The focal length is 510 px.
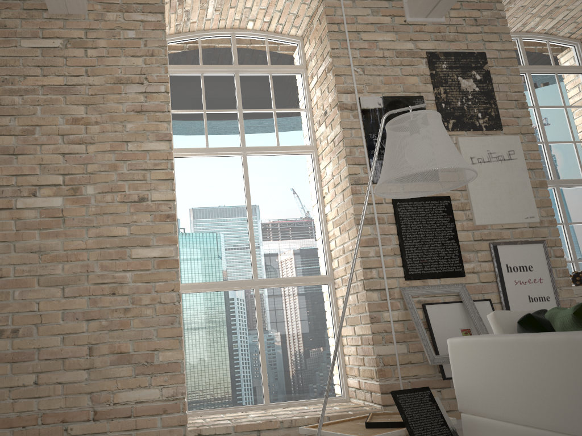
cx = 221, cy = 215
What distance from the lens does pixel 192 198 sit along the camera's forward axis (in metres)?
4.68

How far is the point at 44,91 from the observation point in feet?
13.2

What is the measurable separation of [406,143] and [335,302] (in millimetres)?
2551

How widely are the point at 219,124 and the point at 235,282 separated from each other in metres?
1.54

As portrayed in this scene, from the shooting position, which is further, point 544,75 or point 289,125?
point 544,75

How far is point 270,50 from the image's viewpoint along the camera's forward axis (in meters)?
5.18

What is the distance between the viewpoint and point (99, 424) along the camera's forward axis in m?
3.46

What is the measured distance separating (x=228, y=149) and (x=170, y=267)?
150 centimetres

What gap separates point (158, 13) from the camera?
433 cm

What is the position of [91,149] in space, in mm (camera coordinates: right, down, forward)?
(-1012, -513, 3945)

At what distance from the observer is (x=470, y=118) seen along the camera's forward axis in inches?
175

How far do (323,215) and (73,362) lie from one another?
2.55 metres

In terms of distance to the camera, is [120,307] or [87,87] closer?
[120,307]

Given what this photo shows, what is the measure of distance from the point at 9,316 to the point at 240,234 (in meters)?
2.06

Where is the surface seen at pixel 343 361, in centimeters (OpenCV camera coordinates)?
(107, 128, 443)

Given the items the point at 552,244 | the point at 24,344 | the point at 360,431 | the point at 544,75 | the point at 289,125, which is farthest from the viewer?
the point at 544,75

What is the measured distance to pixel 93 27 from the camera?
422 centimetres

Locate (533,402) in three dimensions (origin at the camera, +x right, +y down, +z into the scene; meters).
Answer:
(1.36, 0.81, 2.20)

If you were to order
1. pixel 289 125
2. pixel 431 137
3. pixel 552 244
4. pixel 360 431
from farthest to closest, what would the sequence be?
pixel 289 125, pixel 552 244, pixel 360 431, pixel 431 137

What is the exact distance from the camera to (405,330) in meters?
3.91

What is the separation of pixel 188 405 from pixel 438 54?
12.4 ft

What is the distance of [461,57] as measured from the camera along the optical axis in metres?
4.60

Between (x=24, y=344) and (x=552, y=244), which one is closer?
(x=24, y=344)
